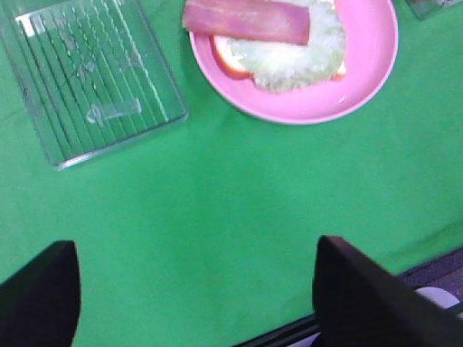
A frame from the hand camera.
Query: Which way must you shift to be aligned with the pink bacon strip at <248, 18>: left or right?
Result: Right.
Query: Robot: what's my move to the plate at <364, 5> in my own frame, on all axes?
Result: 18.4 centimetres right, 4.9 centimetres up, 39.5 centimetres forward.
Query: Quick one: depth of the pink bacon strip at <248, 18>?
Result: About 44.1 centimetres.
Query: Vertical misalignment, gripper frame, to the pink bacon strip at <248, 18>: how much and which way?
Result: 4.0 centimetres up.
